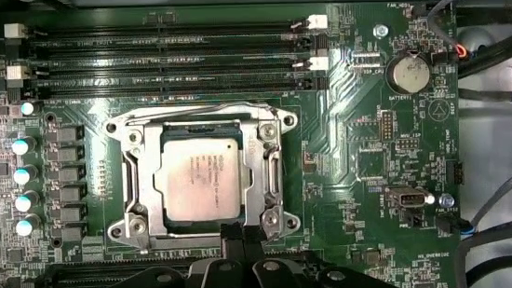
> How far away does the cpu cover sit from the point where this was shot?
Depth: 19.2 cm.
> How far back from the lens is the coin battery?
Roughly 19.4 cm.
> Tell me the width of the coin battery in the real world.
I'd estimate 2.3 cm.
